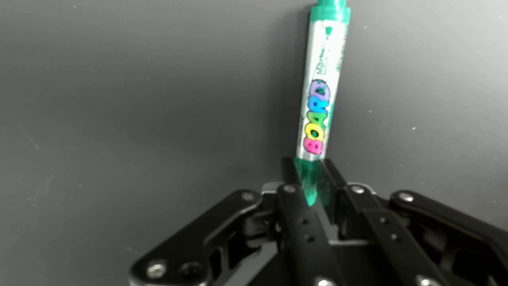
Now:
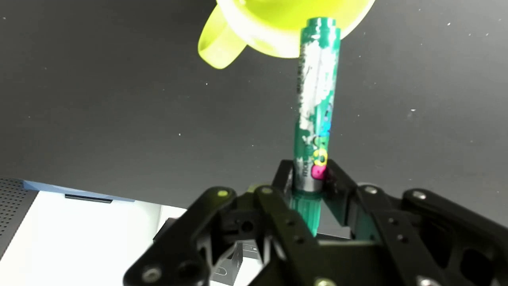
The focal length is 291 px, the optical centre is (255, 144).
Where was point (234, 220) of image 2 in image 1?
on the gripper
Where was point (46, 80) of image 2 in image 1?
out of view
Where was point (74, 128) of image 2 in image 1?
out of view
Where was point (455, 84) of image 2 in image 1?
out of view
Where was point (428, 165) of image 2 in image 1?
out of view
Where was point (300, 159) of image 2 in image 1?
moved
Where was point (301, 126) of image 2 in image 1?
moved
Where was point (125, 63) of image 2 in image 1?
out of view
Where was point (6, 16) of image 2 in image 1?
out of view
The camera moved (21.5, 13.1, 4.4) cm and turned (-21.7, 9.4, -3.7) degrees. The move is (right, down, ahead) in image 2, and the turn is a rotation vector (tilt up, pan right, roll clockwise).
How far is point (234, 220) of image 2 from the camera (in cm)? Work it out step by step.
In image 1: it moves with the camera, so can't triangulate
Depth by eye: about 10.8 cm
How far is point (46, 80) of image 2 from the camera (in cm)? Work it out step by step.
In image 1: out of view, so can't triangulate
Depth by eye: about 26.2 cm
